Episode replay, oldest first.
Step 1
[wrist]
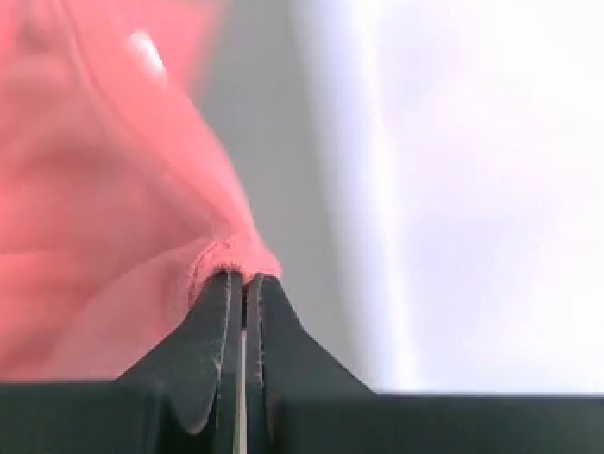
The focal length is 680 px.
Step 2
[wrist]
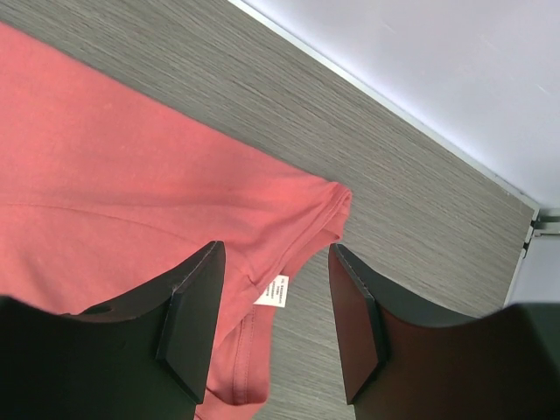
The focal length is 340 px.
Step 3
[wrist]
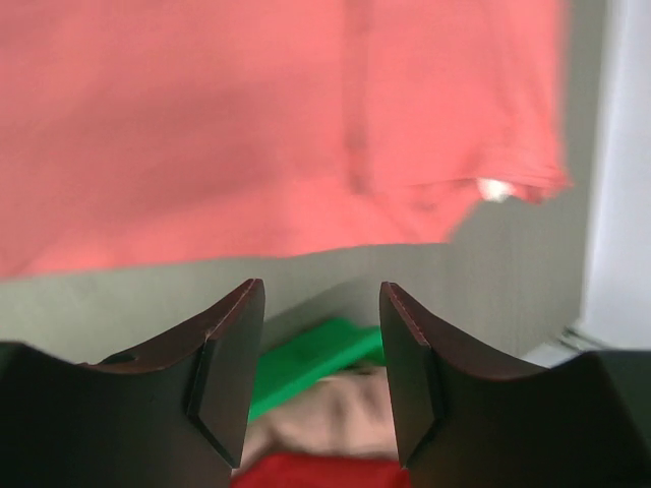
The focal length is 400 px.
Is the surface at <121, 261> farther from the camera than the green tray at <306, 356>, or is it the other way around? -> the green tray at <306, 356>
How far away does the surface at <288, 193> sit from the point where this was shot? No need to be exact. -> 30cm
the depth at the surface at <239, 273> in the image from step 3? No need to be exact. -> 29cm
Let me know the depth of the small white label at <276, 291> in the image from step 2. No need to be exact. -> 29cm
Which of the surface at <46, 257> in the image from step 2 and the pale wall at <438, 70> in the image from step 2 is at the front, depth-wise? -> the surface at <46, 257> in the image from step 2
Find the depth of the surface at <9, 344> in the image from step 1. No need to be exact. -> 39cm
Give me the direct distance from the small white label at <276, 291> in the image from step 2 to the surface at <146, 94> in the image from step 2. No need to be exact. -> 19cm
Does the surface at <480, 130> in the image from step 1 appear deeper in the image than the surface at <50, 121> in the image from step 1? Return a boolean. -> true
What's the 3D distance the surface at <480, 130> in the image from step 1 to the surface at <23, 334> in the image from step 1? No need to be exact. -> 41cm
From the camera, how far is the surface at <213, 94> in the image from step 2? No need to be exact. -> 28cm
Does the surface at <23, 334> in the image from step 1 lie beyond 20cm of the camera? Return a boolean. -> true
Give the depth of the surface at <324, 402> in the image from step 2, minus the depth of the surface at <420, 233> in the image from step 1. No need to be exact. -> -36cm
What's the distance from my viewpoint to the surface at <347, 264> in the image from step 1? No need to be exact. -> 65cm
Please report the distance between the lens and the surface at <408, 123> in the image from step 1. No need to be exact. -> 66cm
